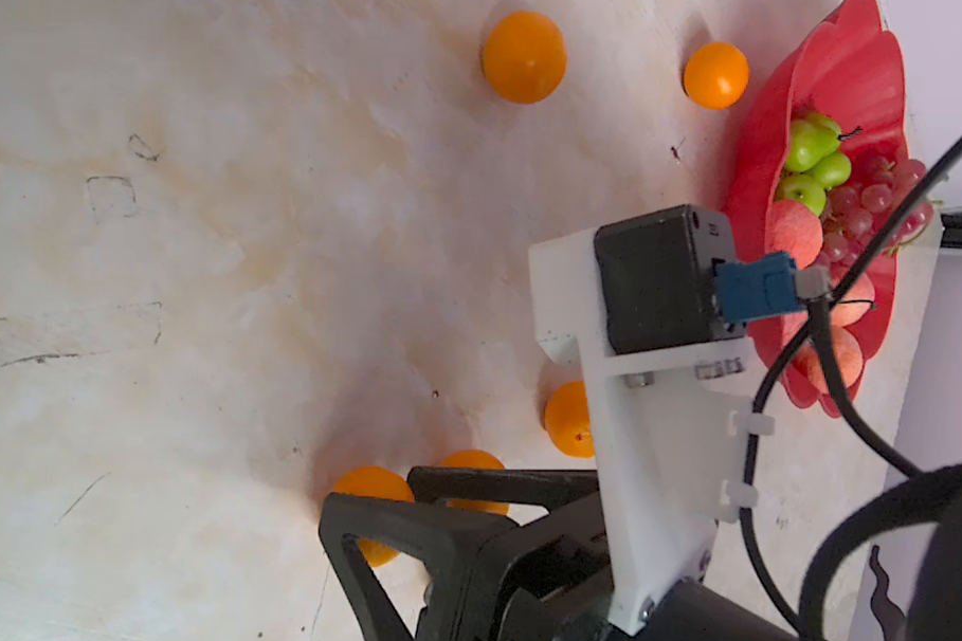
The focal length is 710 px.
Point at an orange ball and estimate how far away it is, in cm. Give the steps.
Position in the image: (527, 46)
Edge pixels: (482, 58), (566, 58)
Apparent span = 566 − 482 = 84 px
Actual span ≈ 3.3 cm
Depth = focal length × actual span / apparent span = 710 × 3.3 / 84 = 27.9 cm
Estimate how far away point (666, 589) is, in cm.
17.1
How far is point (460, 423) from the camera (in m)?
0.299
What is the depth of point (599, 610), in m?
0.161
